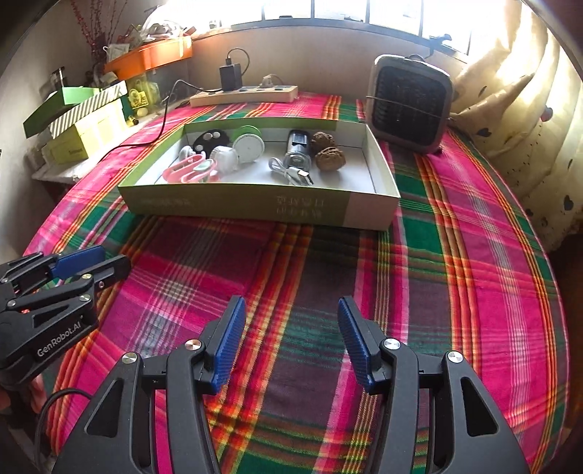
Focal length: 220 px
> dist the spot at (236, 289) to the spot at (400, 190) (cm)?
18.3
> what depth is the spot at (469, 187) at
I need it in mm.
221
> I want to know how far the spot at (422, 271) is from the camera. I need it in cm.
14.5
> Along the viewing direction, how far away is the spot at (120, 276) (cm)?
13.4
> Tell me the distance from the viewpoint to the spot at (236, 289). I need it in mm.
140
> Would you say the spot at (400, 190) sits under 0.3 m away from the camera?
Yes.
